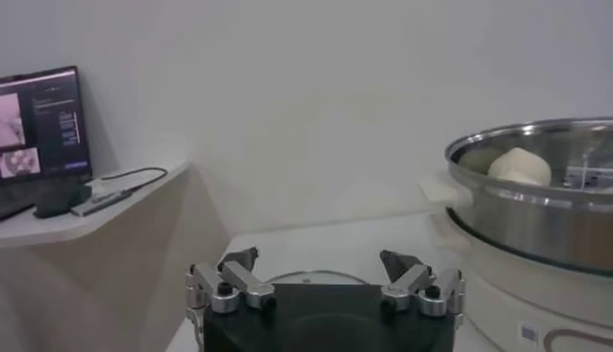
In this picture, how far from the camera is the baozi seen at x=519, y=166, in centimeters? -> 43.4
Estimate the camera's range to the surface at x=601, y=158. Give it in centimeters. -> 42.8
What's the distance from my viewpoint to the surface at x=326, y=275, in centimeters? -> 56.6
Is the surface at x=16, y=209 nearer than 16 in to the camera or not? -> No.
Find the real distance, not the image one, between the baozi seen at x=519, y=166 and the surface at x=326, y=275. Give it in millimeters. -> 347
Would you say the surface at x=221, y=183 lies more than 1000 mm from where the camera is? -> No.
